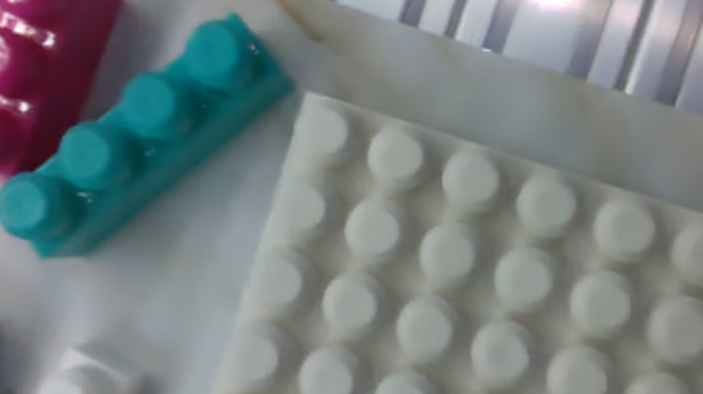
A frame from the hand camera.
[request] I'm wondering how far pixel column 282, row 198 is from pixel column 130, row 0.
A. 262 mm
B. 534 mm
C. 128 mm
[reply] C. 128 mm
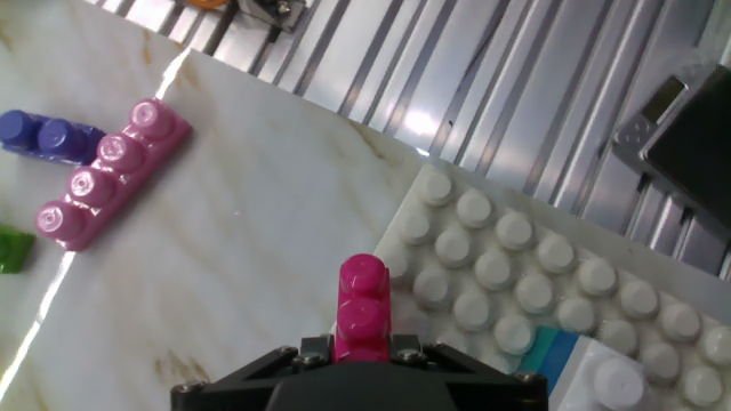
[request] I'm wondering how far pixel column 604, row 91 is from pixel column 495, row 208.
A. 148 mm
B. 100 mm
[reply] A. 148 mm
